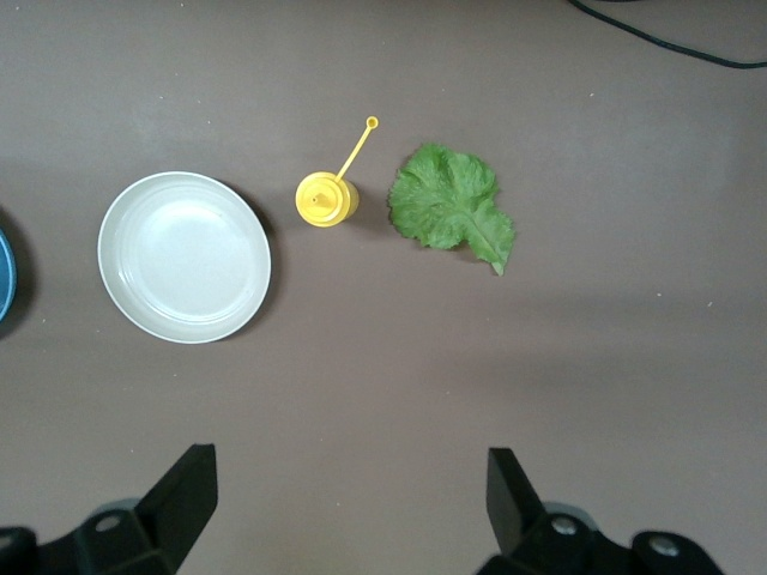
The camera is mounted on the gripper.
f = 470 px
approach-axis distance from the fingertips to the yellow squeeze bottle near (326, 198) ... 24 cm
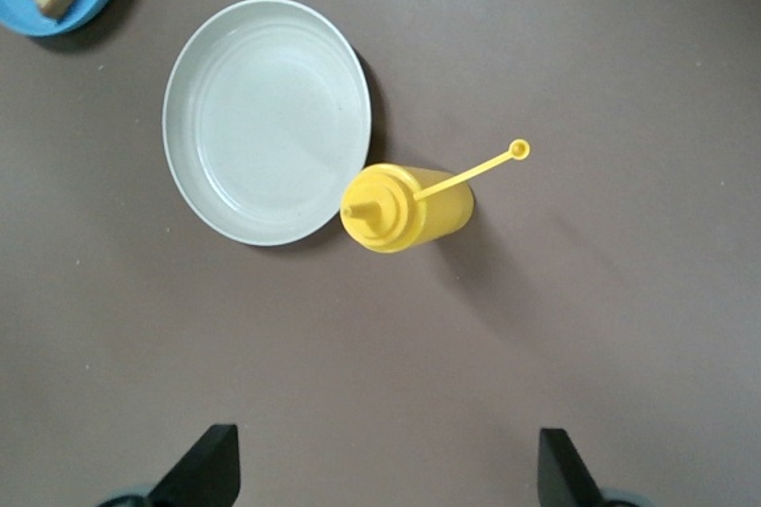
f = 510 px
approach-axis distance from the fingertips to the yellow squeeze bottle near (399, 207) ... 10 cm
